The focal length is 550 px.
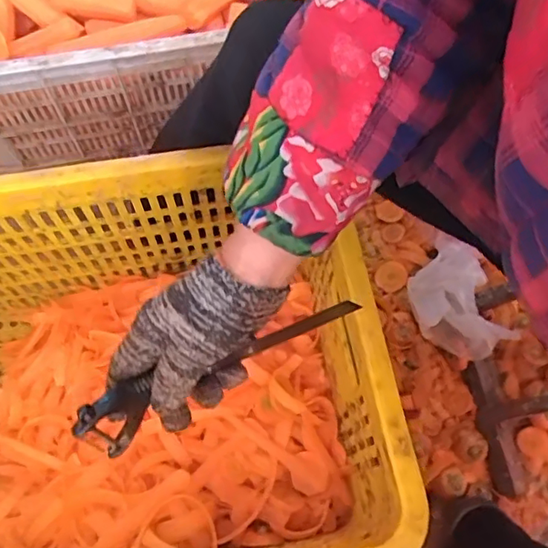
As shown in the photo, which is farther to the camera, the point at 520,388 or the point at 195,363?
the point at 520,388

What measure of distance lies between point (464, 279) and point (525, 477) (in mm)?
245

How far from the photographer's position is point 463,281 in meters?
0.706

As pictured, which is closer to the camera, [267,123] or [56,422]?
[267,123]

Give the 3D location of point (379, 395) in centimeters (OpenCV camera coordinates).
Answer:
(8.1, 9.4, 43.4)

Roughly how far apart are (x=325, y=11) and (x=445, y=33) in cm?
6.7

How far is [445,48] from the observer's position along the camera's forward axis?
1.020 ft

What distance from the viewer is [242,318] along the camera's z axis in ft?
1.083

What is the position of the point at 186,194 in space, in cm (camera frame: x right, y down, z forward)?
(-8.8, -8.0, 54.9)

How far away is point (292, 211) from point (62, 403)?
41.7 centimetres

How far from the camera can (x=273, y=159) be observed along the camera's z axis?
0.322m

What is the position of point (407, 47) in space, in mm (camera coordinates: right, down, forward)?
(72, -124, 302)

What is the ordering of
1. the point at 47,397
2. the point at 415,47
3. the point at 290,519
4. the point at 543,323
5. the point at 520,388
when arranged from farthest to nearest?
the point at 520,388
the point at 47,397
the point at 290,519
the point at 415,47
the point at 543,323

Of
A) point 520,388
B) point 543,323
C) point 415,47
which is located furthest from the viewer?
point 520,388

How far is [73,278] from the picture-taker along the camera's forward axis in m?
0.681

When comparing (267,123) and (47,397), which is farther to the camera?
(47,397)

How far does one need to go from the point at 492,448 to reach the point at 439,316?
168 millimetres

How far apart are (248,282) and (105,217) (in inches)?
11.14

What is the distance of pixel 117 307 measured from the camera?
2.209 ft

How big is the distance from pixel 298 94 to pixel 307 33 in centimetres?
3.7

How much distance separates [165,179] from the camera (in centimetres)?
51.0

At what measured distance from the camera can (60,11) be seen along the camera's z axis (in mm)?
632

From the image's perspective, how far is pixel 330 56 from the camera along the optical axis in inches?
12.14
